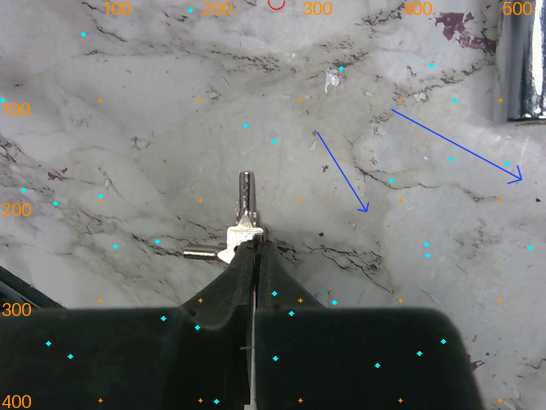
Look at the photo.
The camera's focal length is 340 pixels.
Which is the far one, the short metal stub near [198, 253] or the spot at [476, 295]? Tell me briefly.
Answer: The short metal stub near [198, 253] is deeper.
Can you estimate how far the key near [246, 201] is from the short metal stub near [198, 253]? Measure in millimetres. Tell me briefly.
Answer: It comes to 38 mm.
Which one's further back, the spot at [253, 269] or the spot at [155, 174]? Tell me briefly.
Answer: I think the spot at [155, 174].
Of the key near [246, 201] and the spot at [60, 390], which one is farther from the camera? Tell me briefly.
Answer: I think the key near [246, 201].
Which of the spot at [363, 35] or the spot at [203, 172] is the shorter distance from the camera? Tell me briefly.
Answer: It's the spot at [363, 35].
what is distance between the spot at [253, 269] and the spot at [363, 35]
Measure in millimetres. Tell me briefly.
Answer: I get 98 mm.
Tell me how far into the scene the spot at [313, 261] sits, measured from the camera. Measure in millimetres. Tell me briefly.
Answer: 152 mm.
